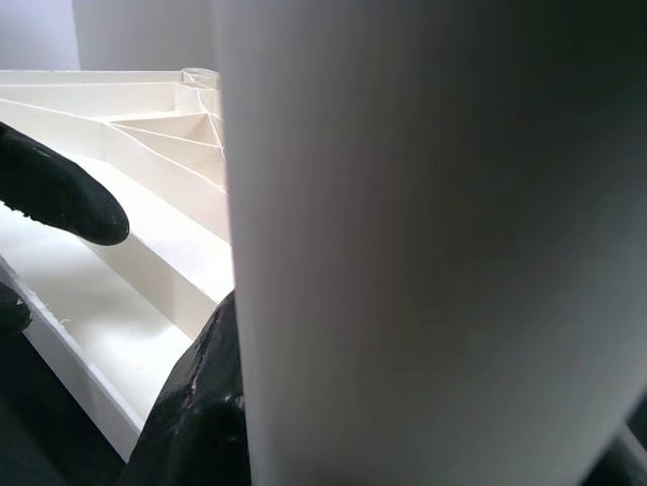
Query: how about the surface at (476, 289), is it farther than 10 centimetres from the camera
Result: Nope
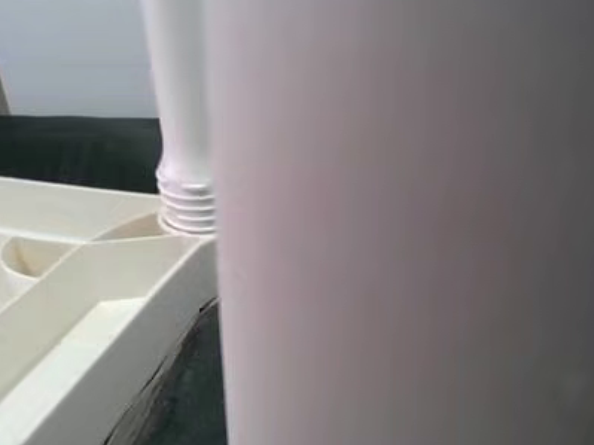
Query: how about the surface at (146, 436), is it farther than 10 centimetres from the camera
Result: Nope
